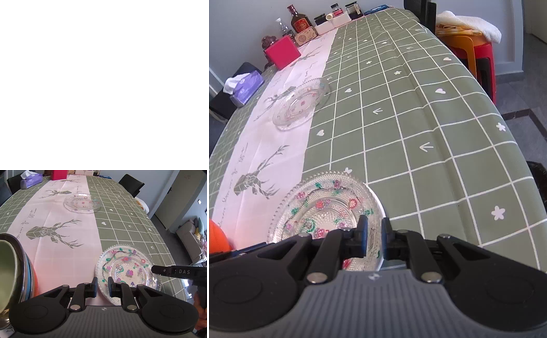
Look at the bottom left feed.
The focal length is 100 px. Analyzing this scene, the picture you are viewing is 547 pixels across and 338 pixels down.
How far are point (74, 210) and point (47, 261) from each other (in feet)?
0.695

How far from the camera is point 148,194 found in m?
1.087

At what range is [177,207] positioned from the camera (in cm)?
163.1

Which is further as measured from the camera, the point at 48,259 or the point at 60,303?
the point at 48,259

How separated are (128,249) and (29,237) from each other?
26.1 cm

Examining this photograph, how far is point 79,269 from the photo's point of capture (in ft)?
0.621

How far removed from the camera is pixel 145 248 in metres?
0.280

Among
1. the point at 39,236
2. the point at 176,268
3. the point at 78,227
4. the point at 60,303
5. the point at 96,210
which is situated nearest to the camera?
the point at 60,303

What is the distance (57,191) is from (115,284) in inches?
20.24

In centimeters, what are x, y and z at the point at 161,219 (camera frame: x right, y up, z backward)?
(165.2, 107.5, -227.1)

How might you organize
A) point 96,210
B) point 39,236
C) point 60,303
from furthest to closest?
point 96,210, point 39,236, point 60,303

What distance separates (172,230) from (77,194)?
2.597 metres

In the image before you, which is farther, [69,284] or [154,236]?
[154,236]

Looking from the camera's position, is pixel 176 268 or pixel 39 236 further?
pixel 39 236

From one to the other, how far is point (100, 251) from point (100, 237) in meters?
0.046

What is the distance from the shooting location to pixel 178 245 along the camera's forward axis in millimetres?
1928

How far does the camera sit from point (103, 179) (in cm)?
71.9

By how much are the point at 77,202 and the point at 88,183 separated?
1.180 feet

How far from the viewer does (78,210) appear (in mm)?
301

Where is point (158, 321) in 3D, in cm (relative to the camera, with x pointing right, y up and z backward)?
(3.2, -3.9, -4.0)

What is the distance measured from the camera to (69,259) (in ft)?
0.641

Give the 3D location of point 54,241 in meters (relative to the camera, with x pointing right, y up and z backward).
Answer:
(-0.119, 0.035, -0.208)

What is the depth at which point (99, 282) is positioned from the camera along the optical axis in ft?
0.557
